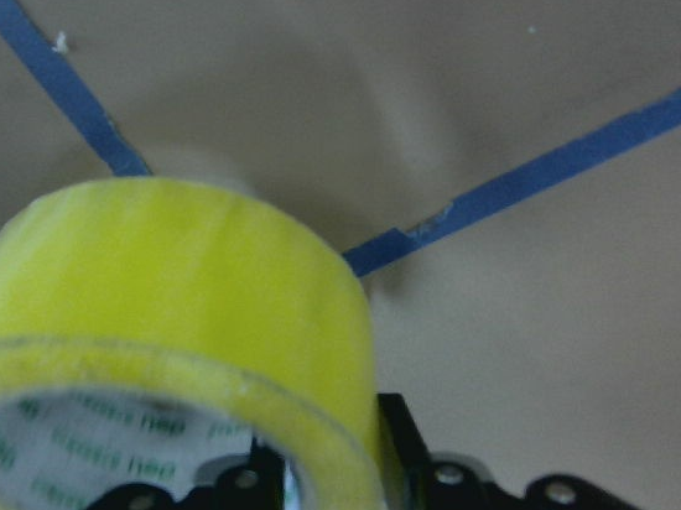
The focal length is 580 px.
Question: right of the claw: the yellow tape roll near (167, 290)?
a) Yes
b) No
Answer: b

